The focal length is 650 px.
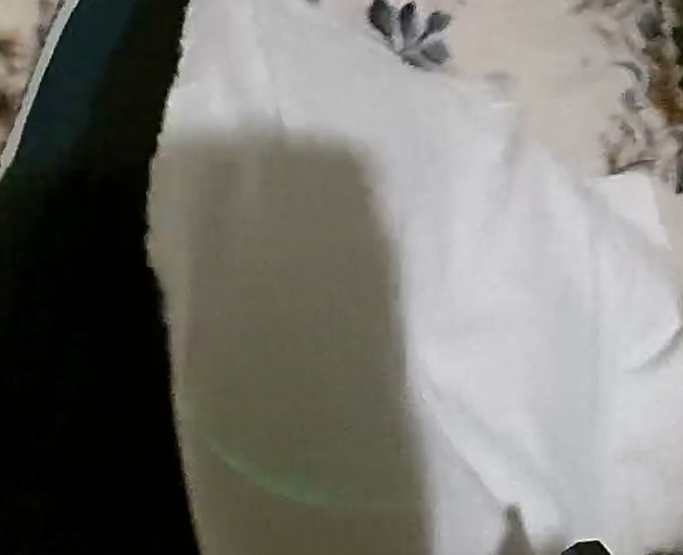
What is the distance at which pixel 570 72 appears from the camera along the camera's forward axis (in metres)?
0.34

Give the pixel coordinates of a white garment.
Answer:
(395, 382)

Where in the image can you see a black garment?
(48, 487)

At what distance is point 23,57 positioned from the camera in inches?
5.92

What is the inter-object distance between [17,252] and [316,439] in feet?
0.23

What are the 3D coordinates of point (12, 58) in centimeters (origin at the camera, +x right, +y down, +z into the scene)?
(-8.5, -6.1, 14.8)

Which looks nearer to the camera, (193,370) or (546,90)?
(193,370)

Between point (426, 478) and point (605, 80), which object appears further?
point (605, 80)

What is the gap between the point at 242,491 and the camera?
0.10 m

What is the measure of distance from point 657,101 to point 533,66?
6.43 inches

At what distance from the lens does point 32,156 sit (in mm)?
125

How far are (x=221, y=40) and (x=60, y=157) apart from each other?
0.139 feet

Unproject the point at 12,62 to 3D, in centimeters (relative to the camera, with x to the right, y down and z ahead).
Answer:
(-8.5, -6.0, 14.8)

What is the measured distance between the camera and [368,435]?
0.12m

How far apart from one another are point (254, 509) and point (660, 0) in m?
0.60

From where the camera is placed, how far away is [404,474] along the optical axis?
0.396 ft

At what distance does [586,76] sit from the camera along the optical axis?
0.35 meters

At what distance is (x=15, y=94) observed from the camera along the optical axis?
0.15 meters
